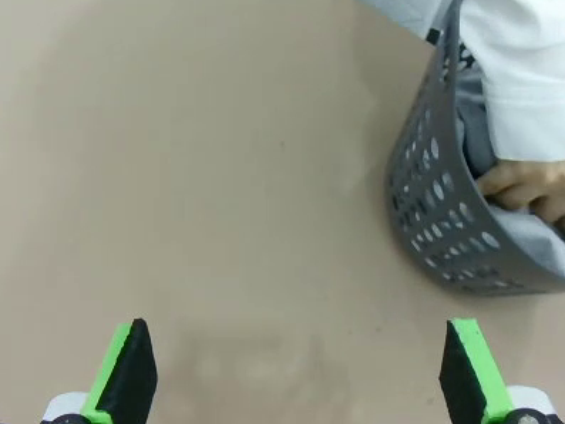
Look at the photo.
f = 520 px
how far away is the spot at pixel [441, 120] from the camera in this shot
No need to be exact. Approx. 30 cm
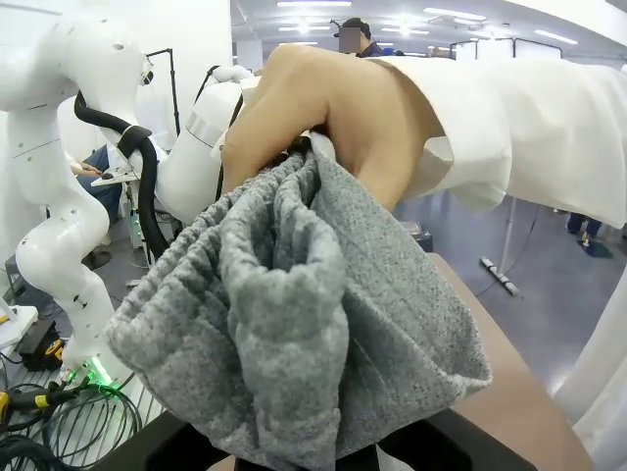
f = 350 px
how far away is the spot at pixel [530, 210] from the camera in this shot
No need to be exact. Approx. 335 cm
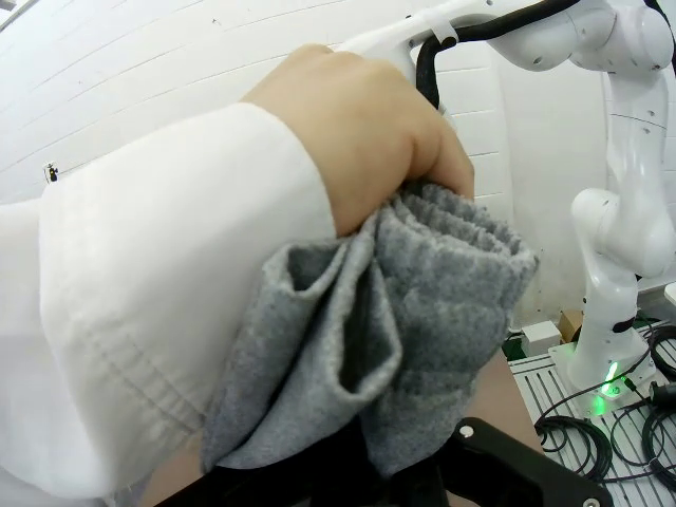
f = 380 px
how far away is the spot at pixel [596, 174] from the camera in this shot
No need to be exact. Approx. 148 cm
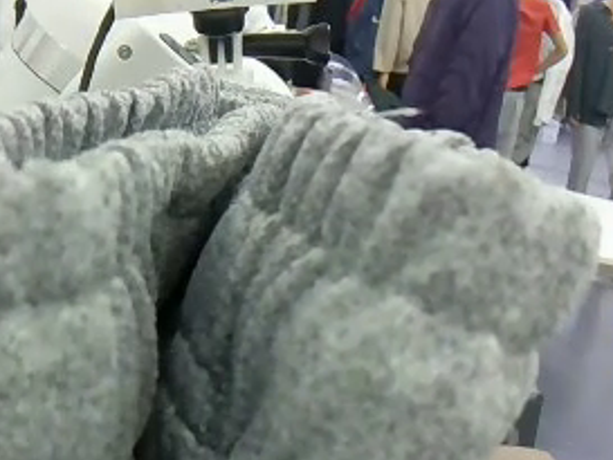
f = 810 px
how far away is the spot at pixel [84, 335] from the camera in this shot
No need to be exact. Approx. 7 cm
